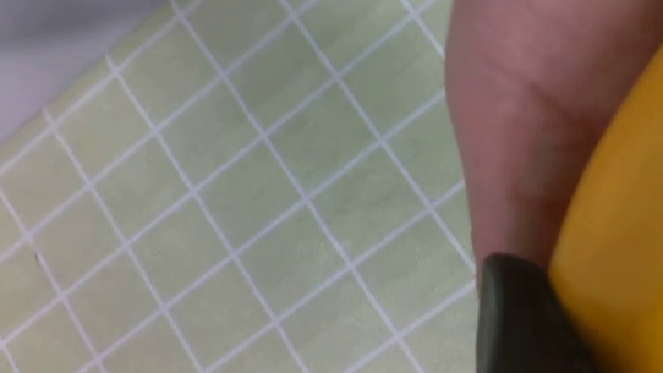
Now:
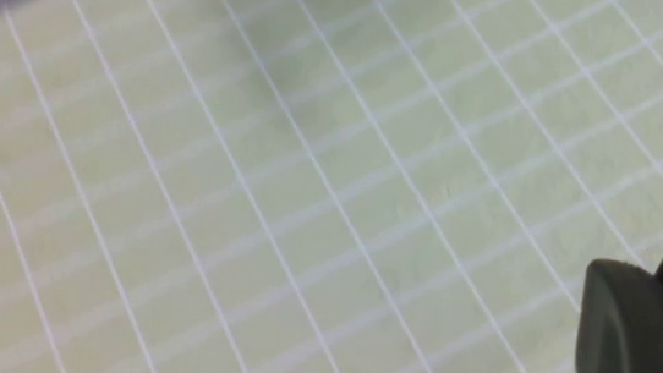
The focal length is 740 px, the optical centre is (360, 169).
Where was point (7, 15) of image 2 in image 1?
out of view
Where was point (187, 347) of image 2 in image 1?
out of view
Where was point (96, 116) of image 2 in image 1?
[66, 343]
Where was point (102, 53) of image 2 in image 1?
[56, 252]
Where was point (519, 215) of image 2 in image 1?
out of view
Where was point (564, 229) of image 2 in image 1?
out of view
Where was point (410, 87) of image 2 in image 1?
[446, 271]
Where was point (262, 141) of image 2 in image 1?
[261, 368]
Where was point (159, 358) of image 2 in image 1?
out of view
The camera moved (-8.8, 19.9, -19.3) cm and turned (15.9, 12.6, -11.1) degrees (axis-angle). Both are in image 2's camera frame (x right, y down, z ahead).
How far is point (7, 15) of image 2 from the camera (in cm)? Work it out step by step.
Match in image 1: out of view, so can't triangulate
Depth by eye ≈ 57.1 cm
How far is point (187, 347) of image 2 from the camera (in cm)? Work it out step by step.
Match in image 1: out of view, so can't triangulate
Depth by eye ≈ 45.9 cm
